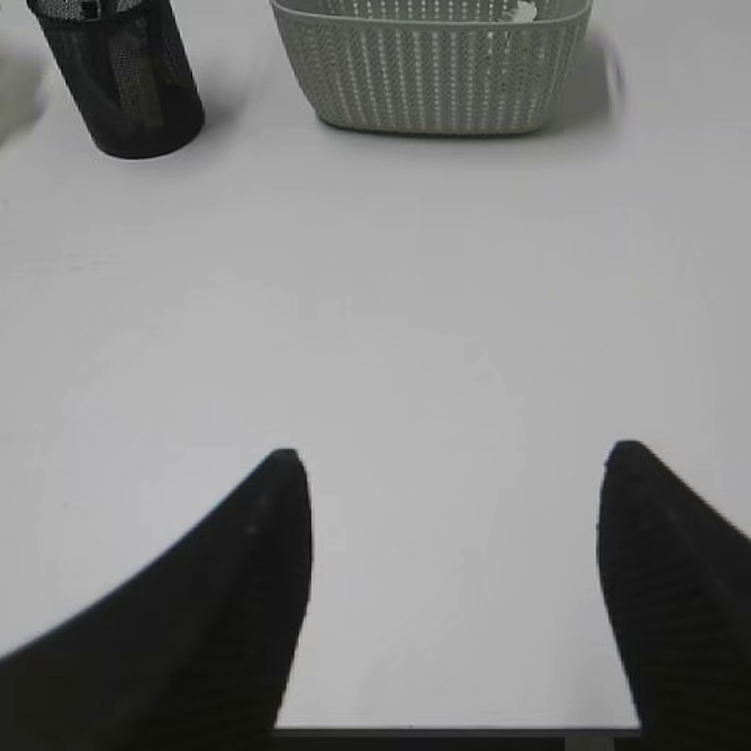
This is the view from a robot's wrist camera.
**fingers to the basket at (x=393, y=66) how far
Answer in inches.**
15.6in

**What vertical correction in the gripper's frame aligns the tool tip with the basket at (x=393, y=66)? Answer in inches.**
up 1.4in

